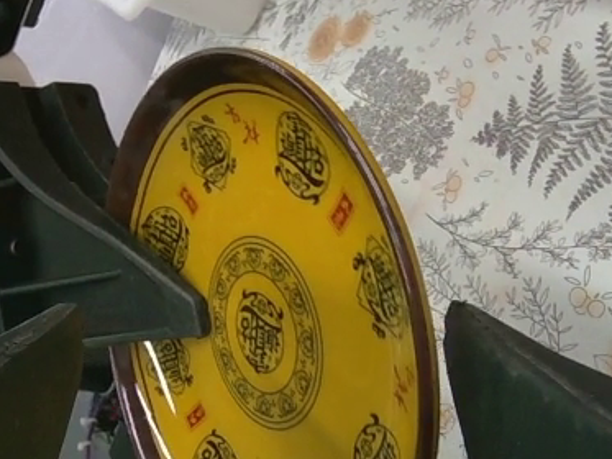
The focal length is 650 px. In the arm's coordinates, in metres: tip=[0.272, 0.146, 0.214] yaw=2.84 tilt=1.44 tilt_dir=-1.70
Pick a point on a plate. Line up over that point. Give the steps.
Plate: at (286, 430)
Going straight down, the gripper lands at: (328, 333)
Offset right in the picture ≈ -0.030 m
Offset up in the picture ≈ -0.018 m
Picture right, in the arm's axes = (cos(yaw), sin(yaw)) = (cos(2.84), sin(2.84)) = (-0.955, 0.297)
Picture up, in the arm's axes = (-sin(yaw), cos(yaw)) = (-0.297, -0.955)
Move = offset right * picture right + offset up * picture up = -0.030 * (-0.955, 0.297) + (-0.018) * (-0.297, -0.955) = (0.034, 0.008) m
New position = tip + move = (0.272, 0.146) + (0.034, 0.008) = (0.306, 0.154) m
Distance to move = sqrt(0.034^2 + 0.008^2) = 0.035 m
Lined up to begin with (within 0.02 m)? 0.035 >= 0.02, so no
